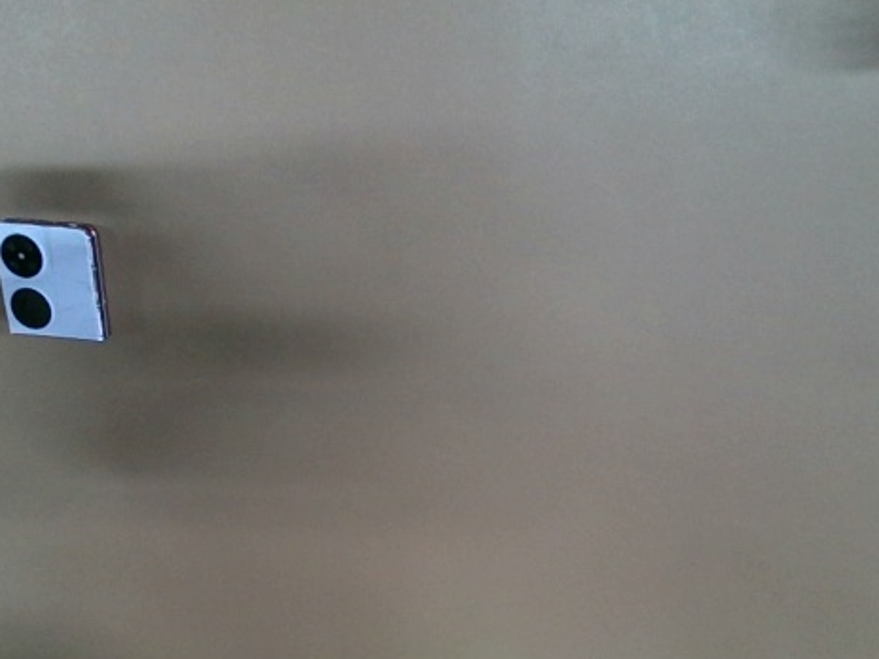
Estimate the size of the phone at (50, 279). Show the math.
Actual span ≈ 8.5 cm
Opposite edges: (43, 222), (57, 337)
Apparent span = sqrt((57 - 43)^2 + (337 - 222)^2) = 116 px
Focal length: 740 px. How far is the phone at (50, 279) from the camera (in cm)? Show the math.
Depth = focal length * actual span / apparent span = 740 * 8.5 / 116 = 54.2 cm
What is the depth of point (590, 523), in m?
0.583
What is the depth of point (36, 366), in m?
0.586
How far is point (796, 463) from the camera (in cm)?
53.9
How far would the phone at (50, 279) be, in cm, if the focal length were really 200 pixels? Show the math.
Depth = focal length * actual span / apparent span = 200 * 8.5 / 116 = 14.7 cm
